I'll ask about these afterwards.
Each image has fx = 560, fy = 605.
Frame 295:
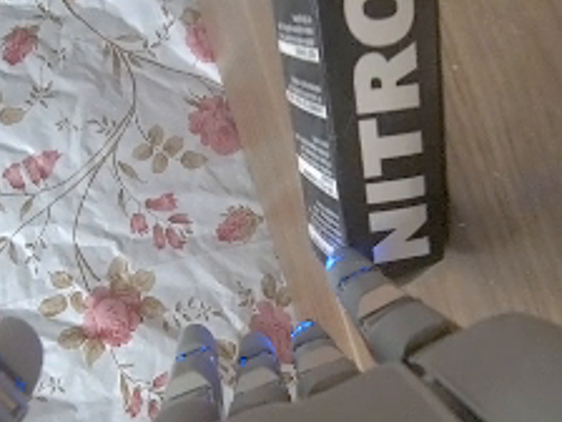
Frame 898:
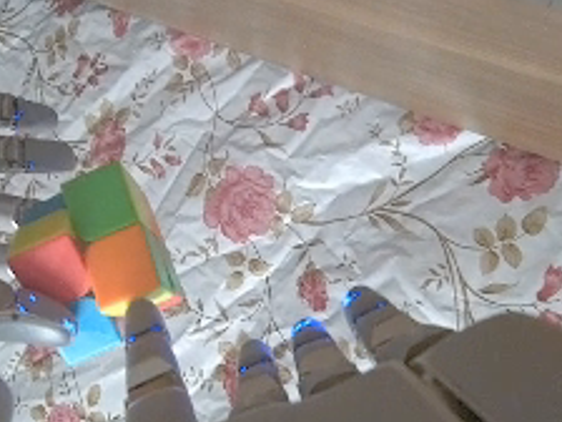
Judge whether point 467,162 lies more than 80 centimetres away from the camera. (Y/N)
N
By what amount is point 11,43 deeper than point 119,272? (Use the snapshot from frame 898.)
54.8 centimetres
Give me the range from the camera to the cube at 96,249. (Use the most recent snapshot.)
20.3 centimetres
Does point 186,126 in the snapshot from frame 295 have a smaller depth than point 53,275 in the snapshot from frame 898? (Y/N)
N
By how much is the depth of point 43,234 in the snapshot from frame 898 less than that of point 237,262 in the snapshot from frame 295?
34.1 centimetres
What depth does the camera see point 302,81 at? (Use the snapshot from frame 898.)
60.7 centimetres
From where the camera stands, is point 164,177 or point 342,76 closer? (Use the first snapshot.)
point 342,76
